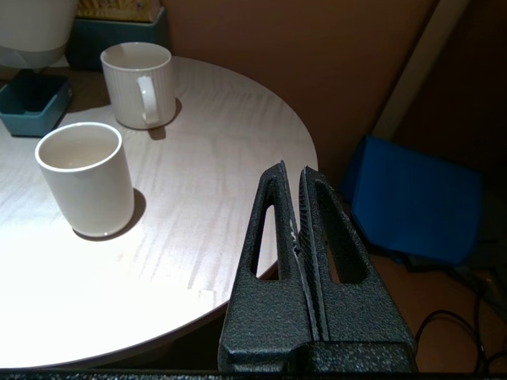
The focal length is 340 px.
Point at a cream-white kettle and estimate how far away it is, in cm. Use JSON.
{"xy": [11, 29], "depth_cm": 40.7}
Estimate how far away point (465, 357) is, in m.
0.61
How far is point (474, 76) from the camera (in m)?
0.69
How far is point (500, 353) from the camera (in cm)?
62.4
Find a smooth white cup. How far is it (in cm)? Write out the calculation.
Position in the image: (80, 151)
Edges: (73, 123), (98, 236)
Size in the image = √((98 − 73)² + (236 − 123)²) = 116 px
Physical size ≈ 11.6 cm
Depth = focal length × physical size ÷ size in the image = 340 × 11.6 ÷ 116 = 34.0 cm
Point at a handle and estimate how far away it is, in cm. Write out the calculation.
Position in the image: (146, 87)
Edges: (144, 75), (152, 124)
Size in the image = √((152 − 144)² + (124 − 75)²) = 50 px
Physical size ≈ 6.5 cm
Depth = focal length × physical size ÷ size in the image = 340 × 6.5 ÷ 50 = 44.2 cm
